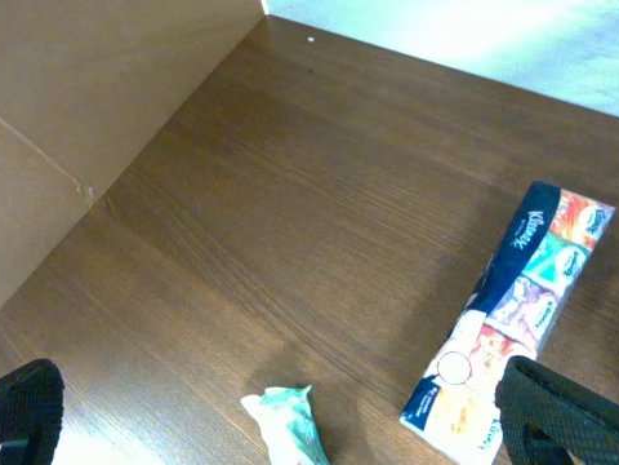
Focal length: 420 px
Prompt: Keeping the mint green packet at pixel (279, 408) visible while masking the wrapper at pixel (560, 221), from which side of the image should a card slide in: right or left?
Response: right

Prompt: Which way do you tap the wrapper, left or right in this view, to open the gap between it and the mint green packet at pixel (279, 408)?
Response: right

